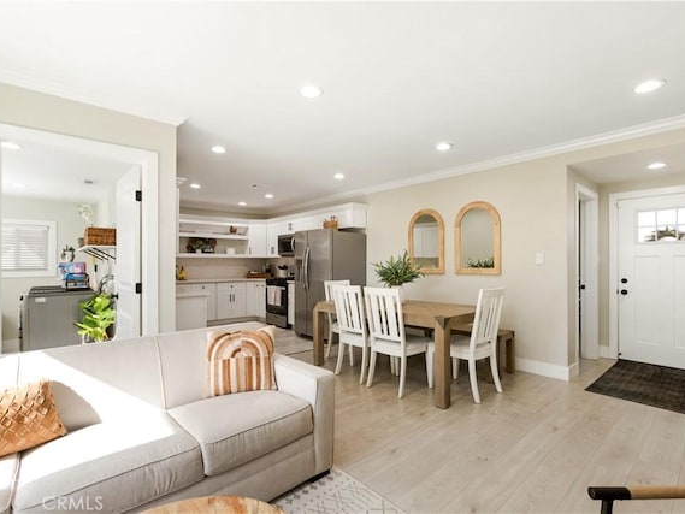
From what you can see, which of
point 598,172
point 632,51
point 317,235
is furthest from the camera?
point 317,235

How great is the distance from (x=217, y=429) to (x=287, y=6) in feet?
6.62

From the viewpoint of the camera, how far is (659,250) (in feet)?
13.1

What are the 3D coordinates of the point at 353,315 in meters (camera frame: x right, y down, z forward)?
(0.12, 0.61, 3.70)

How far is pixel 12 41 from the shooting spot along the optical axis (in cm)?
203

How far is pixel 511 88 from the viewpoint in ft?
8.05

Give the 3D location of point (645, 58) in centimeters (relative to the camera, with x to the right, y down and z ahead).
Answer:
(180, -118, 206)

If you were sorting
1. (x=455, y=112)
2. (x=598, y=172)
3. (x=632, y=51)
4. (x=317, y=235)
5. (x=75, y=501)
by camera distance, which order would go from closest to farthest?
(x=75, y=501) → (x=632, y=51) → (x=455, y=112) → (x=598, y=172) → (x=317, y=235)

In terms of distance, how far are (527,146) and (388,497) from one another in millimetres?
3440

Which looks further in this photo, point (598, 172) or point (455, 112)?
point (598, 172)

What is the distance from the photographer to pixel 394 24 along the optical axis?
1.82 meters

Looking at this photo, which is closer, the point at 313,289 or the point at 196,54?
the point at 196,54

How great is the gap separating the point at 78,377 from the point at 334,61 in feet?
7.36

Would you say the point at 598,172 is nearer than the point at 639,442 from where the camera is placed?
No

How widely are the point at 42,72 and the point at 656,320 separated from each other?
6.15 meters

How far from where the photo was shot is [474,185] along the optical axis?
4.38 metres

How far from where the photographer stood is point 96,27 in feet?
6.19

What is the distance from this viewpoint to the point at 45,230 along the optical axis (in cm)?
573

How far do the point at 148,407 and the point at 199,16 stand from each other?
6.70ft

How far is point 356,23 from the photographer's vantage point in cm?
181

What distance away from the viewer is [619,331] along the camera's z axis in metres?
4.31

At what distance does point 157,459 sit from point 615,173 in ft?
15.9

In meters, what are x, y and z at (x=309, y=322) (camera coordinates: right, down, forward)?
(-0.51, 1.03, 5.63)
